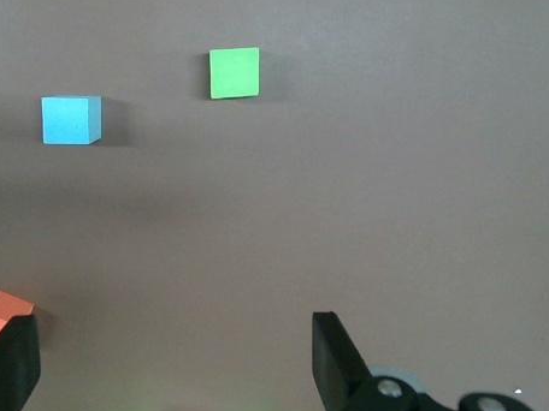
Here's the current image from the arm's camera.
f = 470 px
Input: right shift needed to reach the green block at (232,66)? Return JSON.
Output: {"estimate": true}
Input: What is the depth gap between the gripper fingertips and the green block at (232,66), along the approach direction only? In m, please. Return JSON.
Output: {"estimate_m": 0.423}
